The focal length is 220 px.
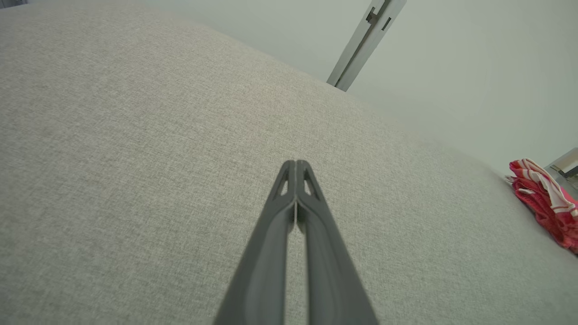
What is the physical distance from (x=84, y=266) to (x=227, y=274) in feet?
0.261

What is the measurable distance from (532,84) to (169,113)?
1022 millimetres

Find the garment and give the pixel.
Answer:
(544,201)

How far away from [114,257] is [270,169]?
12.6cm

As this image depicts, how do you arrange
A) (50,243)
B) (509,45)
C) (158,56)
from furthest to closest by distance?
(509,45) → (158,56) → (50,243)

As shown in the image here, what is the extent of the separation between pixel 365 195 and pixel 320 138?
0.273ft

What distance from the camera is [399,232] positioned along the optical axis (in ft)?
0.710

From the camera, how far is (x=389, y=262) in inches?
7.51

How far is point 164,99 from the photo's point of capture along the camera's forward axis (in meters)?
0.210

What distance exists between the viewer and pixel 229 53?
33.1 cm

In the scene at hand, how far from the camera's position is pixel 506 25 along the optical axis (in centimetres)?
57.1

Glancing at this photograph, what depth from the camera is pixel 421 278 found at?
0.193 meters

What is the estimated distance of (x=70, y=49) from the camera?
20.8 centimetres

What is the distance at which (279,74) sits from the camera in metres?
0.349

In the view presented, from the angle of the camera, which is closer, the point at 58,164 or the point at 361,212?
the point at 58,164

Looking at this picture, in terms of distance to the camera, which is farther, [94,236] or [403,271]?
[403,271]

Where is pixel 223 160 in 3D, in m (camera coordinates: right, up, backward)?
(-0.057, -0.004, -0.190)

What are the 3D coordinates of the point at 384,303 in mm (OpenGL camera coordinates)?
(74, -116, -167)
